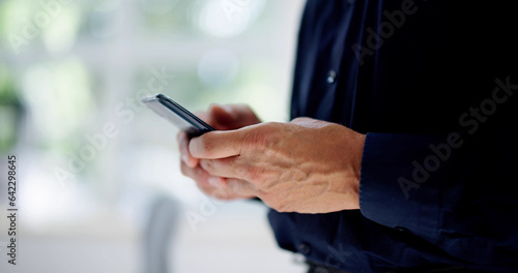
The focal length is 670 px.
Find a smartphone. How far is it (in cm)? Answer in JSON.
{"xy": [177, 115], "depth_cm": 62.7}
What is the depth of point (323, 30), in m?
0.748
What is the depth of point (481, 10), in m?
0.588
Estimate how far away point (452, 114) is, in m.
0.607
